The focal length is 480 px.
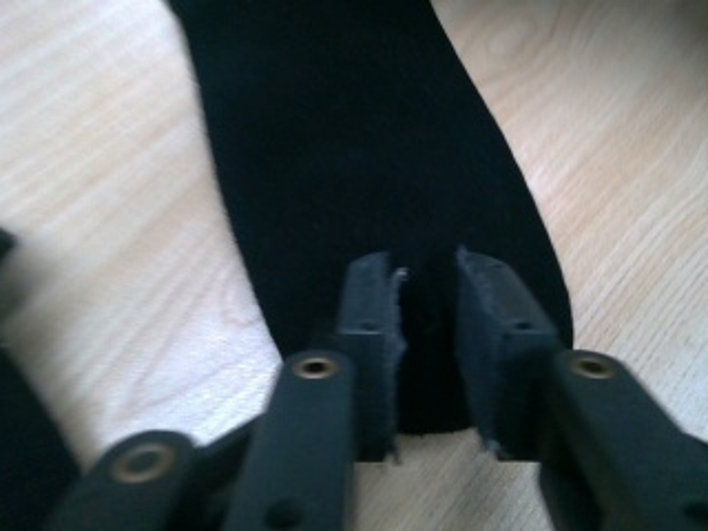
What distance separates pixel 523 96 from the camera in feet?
0.499

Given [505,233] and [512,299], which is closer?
[512,299]

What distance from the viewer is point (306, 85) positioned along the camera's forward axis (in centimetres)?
13.4

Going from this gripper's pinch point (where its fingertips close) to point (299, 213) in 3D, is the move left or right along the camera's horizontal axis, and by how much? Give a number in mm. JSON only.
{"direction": "left", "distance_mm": 27}

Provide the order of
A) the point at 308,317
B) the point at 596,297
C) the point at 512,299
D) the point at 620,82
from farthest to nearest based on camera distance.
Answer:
the point at 620,82
the point at 596,297
the point at 308,317
the point at 512,299

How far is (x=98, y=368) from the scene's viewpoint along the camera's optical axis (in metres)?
0.115

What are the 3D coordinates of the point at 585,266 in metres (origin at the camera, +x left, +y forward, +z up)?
(-0.063, 0.129, 0.000)

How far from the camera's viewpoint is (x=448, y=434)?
0.334ft

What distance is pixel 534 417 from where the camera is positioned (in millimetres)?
73

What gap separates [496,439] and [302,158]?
8.0 cm

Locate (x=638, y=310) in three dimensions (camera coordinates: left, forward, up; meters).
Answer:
(-0.076, 0.124, -0.012)

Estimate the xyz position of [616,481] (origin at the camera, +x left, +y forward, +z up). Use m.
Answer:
(-0.028, 0.050, -0.023)

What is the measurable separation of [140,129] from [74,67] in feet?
0.108

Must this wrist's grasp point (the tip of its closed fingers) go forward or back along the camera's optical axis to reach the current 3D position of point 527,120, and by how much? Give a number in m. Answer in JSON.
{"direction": "forward", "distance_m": 0.035}

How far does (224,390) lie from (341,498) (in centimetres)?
7.0

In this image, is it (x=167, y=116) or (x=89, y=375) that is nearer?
(x=89, y=375)

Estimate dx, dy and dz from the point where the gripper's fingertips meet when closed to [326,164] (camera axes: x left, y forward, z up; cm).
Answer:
(2.1, 0.6, 3.2)

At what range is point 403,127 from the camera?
4.96 inches

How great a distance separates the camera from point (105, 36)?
156mm

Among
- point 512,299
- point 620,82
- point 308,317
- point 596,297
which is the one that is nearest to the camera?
point 512,299

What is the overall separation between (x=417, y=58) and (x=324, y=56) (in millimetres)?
27

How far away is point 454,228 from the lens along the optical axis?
108mm

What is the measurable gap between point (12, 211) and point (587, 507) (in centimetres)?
14.7

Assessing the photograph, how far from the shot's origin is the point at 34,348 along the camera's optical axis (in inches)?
4.57

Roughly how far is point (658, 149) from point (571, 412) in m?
0.121

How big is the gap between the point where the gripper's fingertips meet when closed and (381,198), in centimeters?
2.5
